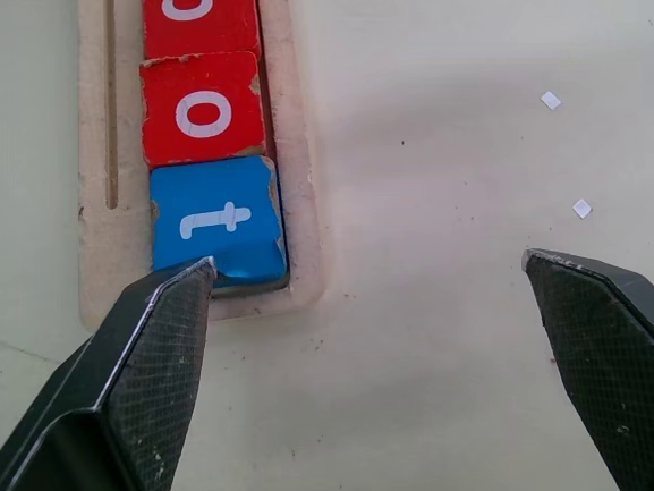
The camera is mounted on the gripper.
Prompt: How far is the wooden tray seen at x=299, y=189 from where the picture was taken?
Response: 12.1 cm

